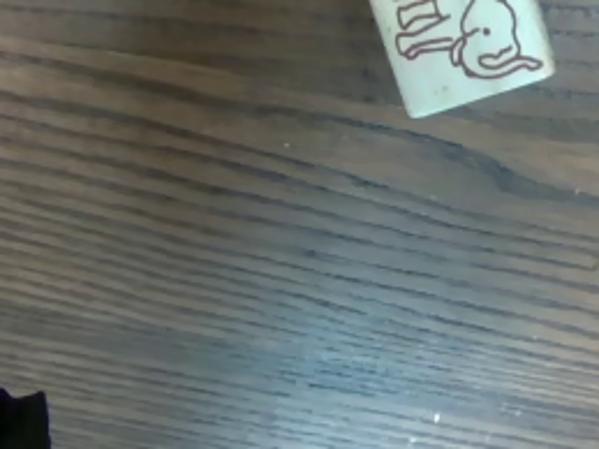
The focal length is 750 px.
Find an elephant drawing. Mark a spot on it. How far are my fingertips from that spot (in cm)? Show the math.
Where the fingertips would meet: pixel (384, 434), depth ≈ 9.5 cm
Elephant drawing: pixel (463, 26), depth ≈ 14.0 cm
Ahead = object depth - fingertip depth = 14.0 - 9.5 = 4.5 cm
Right of the fingertips ≈ 1.4 cm
Down from the fingertips ≈ -6.0 cm
Total distance = sqrt(ahead^2 + right^2 + down^2) = sqrt(4.5^2 + 1.4^2 + (-6.0)^2) = 7.6 cm
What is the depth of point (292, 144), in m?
0.181
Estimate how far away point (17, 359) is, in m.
0.204
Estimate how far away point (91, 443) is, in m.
0.212
